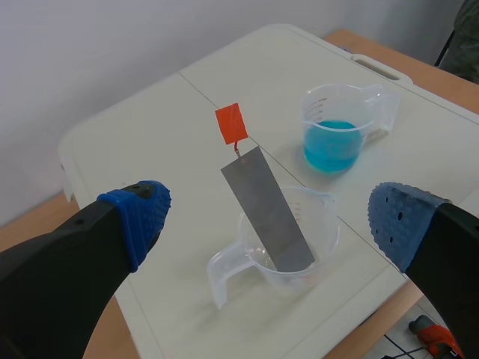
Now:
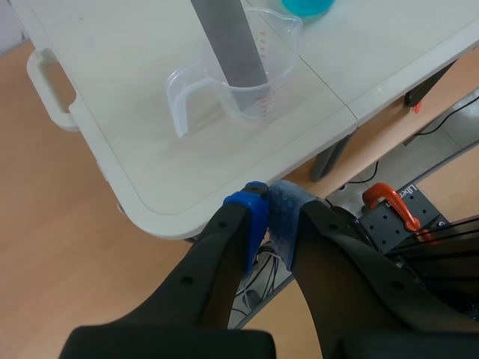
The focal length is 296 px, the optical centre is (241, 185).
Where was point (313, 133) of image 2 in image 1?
[361, 298]
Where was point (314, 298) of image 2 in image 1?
on the gripper
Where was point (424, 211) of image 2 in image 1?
out of view
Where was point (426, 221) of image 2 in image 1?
out of view
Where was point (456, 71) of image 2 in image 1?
out of view
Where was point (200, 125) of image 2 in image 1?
[239, 292]
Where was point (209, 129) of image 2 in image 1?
[248, 296]
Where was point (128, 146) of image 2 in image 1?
[165, 320]
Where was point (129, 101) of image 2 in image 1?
[166, 267]
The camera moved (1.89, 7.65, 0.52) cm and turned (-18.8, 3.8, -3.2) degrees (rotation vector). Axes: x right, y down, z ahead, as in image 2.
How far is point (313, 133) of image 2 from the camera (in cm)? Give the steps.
Same point in image 1: (361, 298)
Lens distortion: small
With the camera's turn undone = (361, 298) rotated by (18.8, -3.8, 3.2) degrees = (328, 200)
Disparity in y = 200 - 133 = 67 px
Pixels from centre = 200 - 185 = 15 px
Depth = (focal length * move down - pixels from centre * move ahead) / disparity = (296 * 7.65 - 15 * 0.52) / 67 = (2264.4 - 7.8) / 67 = 2256.6 / 67 = 33.7 cm
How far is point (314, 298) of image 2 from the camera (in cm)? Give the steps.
Same point in image 1: it moves with the camera, so can't triangulate
Depth by eye: about 9.7 cm
